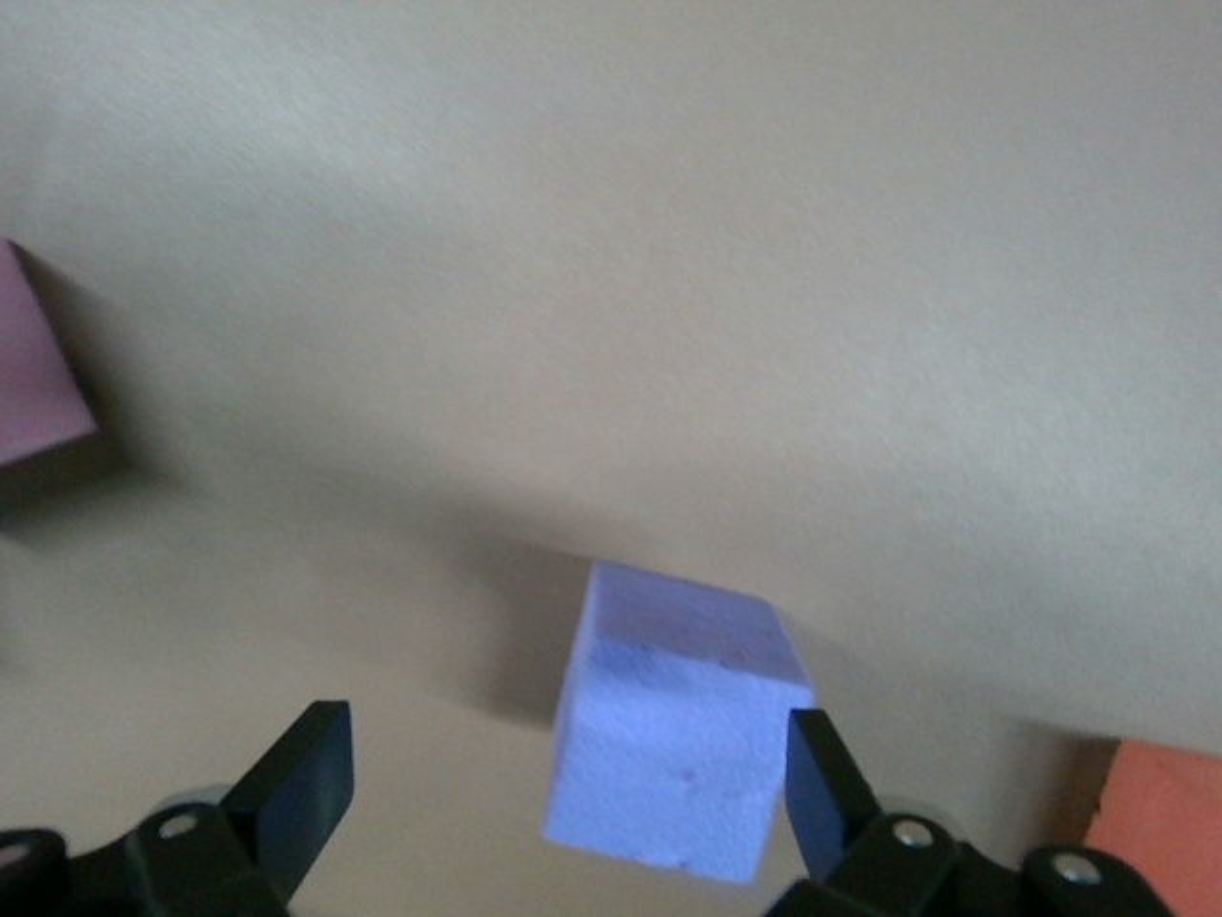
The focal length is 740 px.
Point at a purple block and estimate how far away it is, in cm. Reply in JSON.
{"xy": [684, 682], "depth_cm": 18.4}
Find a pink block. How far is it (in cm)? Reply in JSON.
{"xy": [44, 411], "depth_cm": 21.8}
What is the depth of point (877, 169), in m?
0.218
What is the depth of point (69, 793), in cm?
25.6
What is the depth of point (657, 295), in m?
0.225
